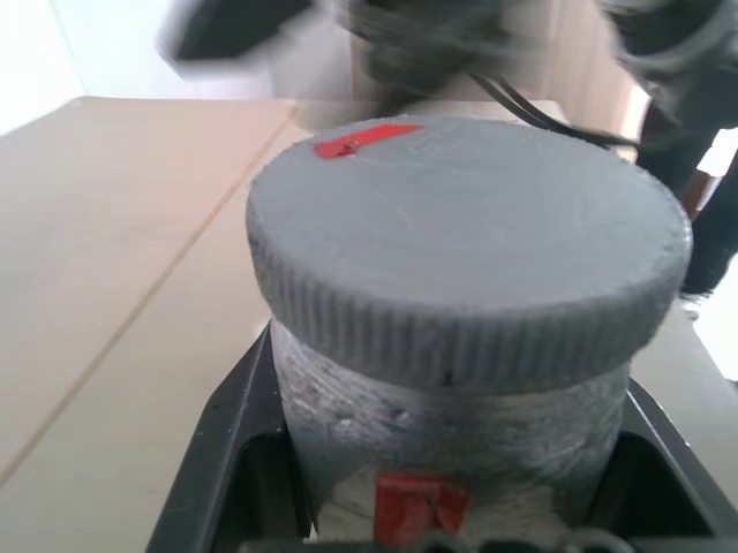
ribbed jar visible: yes
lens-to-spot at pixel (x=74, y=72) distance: 0.774 metres
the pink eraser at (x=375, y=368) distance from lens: not in view
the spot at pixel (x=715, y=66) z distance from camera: 0.261 metres
